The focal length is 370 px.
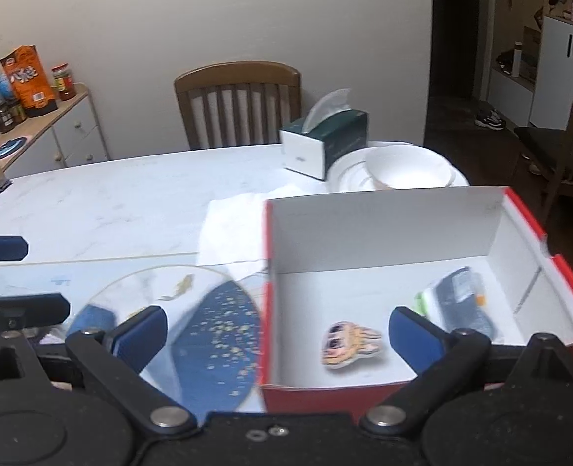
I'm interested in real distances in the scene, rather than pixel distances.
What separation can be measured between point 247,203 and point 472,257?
33.1 cm

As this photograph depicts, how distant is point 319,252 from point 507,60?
2.87m

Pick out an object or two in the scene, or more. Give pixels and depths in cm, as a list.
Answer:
- round fan [209, 322]: 39.0 cm

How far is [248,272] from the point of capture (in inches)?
17.52

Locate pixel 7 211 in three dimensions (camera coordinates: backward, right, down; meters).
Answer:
(-0.611, -0.587, -0.043)

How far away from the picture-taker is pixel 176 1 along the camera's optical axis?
1.02m

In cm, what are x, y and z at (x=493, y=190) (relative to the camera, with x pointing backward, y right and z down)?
(-36.5, 23.3, -4.6)

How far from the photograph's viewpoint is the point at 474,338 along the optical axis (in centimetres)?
8.7

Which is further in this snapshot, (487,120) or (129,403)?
(487,120)

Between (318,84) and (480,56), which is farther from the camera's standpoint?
(480,56)

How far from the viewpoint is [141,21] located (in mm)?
1051

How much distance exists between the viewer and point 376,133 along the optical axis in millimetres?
1381

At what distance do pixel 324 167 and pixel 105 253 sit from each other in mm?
360

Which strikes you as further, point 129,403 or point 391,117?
point 391,117

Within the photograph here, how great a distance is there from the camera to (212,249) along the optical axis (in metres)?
0.48

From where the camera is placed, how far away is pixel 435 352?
95mm

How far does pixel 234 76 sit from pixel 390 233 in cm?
97.5

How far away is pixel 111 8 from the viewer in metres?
1.00
